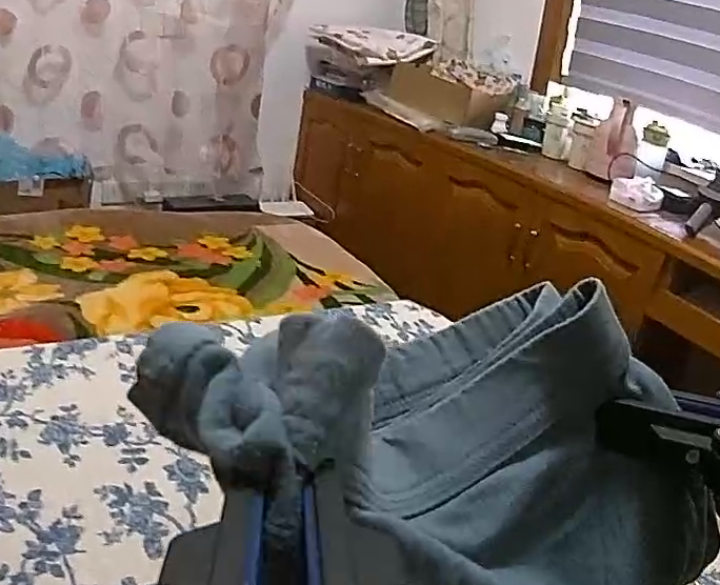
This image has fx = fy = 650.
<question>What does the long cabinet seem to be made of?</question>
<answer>Brown varnished wood.</answer>
<question>Compare the wooden sideboard at (559, 246) with the blue-flowered white cover at (43, 488): which one is closer to the camera?</question>
<answer>the blue-flowered white cover</answer>
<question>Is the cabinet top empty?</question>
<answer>No, it's cluttered.</answer>
<question>Give an estimate of the distance between the blue-flowered white cover at (43, 488) and the wooden sideboard at (559, 246).</question>
<answer>5 ft</answer>
<question>Estimate, in the real 3D scene, the distance from point (394, 189) to point (246, 166).</question>
<answer>2 ft</answer>
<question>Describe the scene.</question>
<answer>Two dark gripper jaws hold a grey-blue garment above a bed with a blue-flowered white cover and a colourful floral blanket. Behind it, a long brown cabinet holds boxes, bottles and other clutter beside a window with a striped blind. A pale curtain with a circle pattern hangs on the left.</answer>
